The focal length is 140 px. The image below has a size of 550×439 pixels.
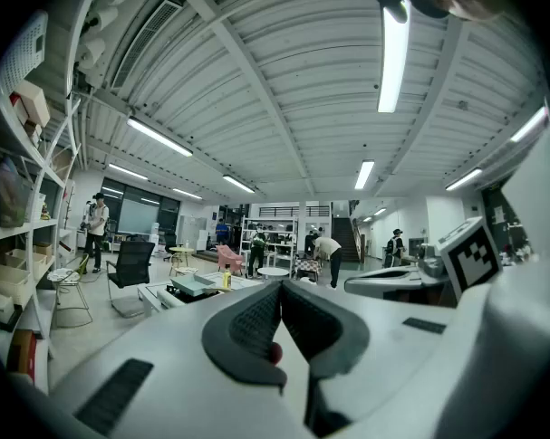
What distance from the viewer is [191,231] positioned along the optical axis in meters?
4.88

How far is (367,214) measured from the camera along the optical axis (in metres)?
4.96

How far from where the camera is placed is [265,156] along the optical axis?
107.95 inches

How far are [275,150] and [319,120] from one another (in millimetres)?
1060

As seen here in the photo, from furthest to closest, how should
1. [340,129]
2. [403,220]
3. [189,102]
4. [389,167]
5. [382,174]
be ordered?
1. [403,220]
2. [382,174]
3. [389,167]
4. [340,129]
5. [189,102]

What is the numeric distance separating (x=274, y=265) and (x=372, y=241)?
14.201ft

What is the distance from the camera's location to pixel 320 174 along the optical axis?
331.3cm

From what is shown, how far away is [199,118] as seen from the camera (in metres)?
1.69

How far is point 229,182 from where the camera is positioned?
13.678 ft

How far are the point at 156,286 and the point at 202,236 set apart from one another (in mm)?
4921

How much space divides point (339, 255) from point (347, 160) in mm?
2167

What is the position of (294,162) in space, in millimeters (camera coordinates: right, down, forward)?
(427, -1282, 2901)

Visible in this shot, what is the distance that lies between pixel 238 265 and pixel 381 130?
13.899 feet

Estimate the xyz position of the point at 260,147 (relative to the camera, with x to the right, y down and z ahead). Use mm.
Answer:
(-285, -1400, 2469)

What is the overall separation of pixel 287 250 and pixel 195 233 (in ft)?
11.98

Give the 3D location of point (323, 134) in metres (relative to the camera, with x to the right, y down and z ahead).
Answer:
(0.807, -1.402, 1.950)

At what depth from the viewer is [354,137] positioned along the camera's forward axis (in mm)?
1873

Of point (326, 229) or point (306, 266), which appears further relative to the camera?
point (326, 229)

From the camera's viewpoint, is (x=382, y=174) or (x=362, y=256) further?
(x=362, y=256)

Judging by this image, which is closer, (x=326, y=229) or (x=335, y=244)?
(x=335, y=244)

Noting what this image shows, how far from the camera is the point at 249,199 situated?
4.93 metres

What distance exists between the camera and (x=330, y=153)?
2419 millimetres

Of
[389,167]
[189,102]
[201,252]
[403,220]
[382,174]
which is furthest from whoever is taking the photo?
[201,252]
